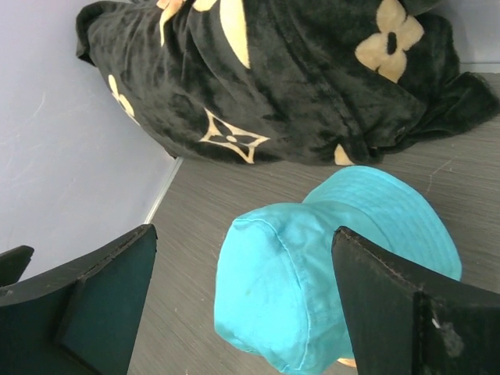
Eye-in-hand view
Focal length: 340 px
(1) How far away along the pointing direction is the teal hat at pixel (278, 318) from the gripper fingertips (cm)? Format: JSON
Solution: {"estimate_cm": 0.5}
(2) How far left or right of the fingertips is the teal hat at pixel (278, 318) (cm)? Format: JSON Count right as positive.
Solution: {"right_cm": 2.5}
